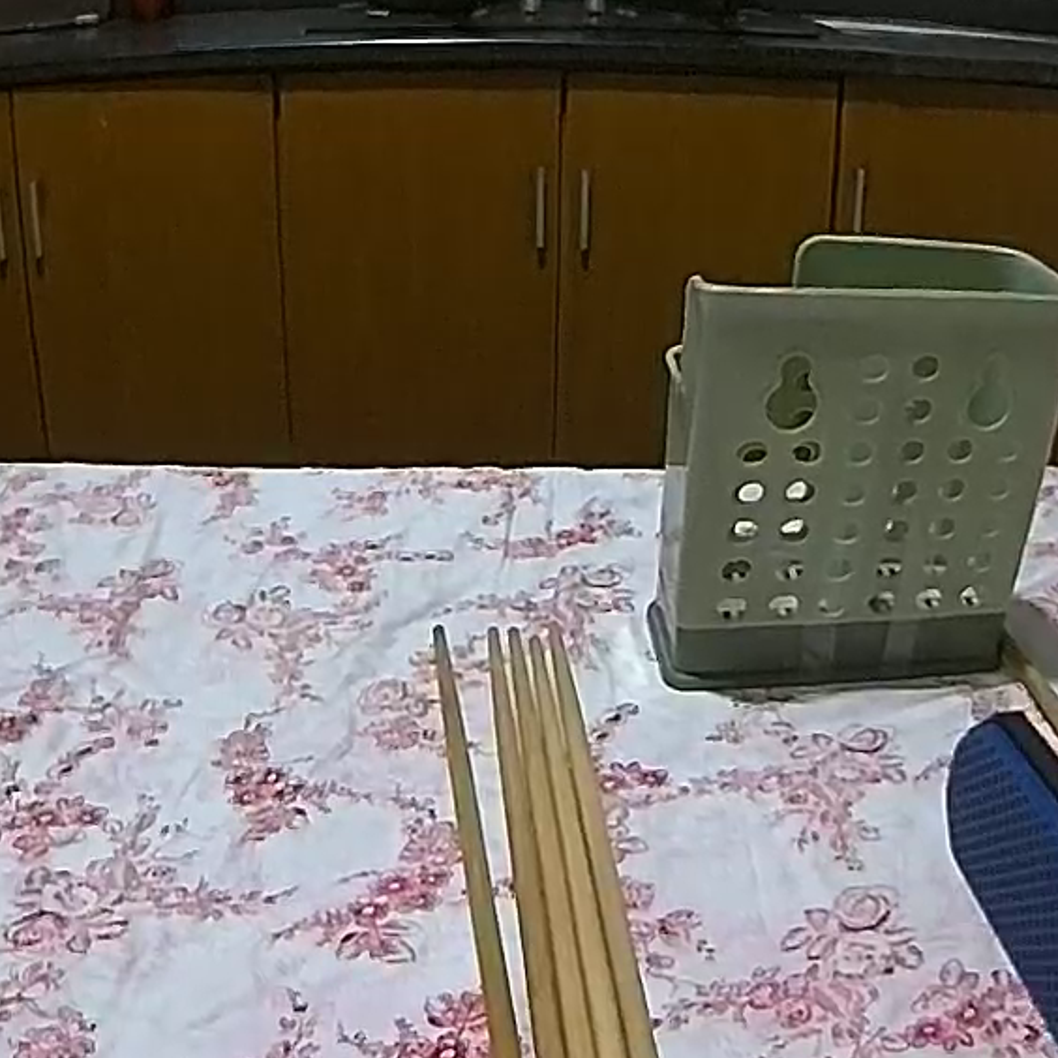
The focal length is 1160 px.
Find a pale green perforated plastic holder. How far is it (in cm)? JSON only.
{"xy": [860, 479], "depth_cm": 36.2}
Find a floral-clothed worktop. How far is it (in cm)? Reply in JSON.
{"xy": [100, 873], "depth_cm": 30.0}
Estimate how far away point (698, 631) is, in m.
0.39
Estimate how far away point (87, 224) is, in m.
1.57
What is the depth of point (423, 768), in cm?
35.2
